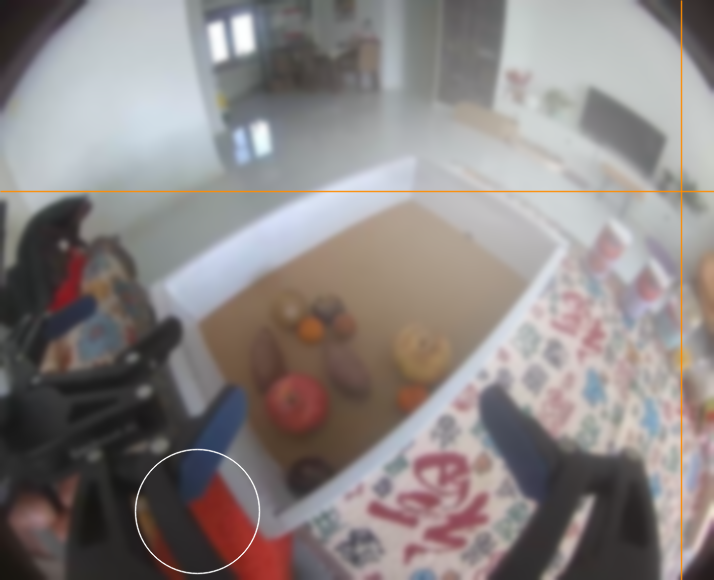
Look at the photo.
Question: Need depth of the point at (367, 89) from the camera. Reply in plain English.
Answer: Somewhere near 309.4 cm.

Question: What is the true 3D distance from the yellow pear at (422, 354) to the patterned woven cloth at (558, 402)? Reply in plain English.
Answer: They're about 21.4 cm apart.

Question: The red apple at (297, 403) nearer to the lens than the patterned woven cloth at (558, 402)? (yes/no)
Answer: yes

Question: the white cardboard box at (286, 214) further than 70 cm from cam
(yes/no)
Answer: no

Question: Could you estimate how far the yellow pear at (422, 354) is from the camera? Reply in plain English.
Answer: The depth is 27.4 cm.

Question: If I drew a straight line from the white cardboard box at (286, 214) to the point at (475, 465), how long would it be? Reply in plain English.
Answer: Estimated: 38.6 cm.

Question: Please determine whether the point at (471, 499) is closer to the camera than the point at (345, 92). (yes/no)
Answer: yes

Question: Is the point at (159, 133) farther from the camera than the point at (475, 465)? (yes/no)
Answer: yes

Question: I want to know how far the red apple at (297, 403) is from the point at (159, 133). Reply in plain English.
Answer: Best guess: 185.9 cm.

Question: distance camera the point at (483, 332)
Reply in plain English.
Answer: Estimated at 33.8 cm.

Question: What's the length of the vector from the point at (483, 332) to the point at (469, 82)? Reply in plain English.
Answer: approx 321.6 cm

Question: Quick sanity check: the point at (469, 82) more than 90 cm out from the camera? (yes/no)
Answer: yes

